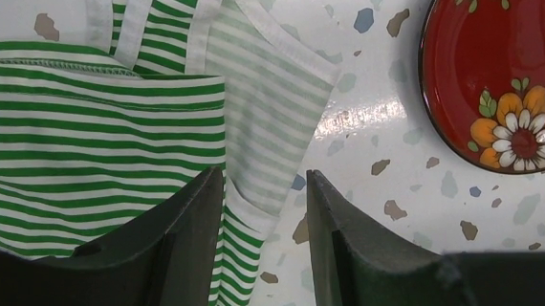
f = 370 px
The forward offset of the green-and-white striped cloth seen at (87, 140) from the gripper's fingertips along the gripper's pointing direction is 52 mm.
The TCP must translate sideways to align with the green-and-white striped cloth seen at (87, 140), by 106 mm to the left.
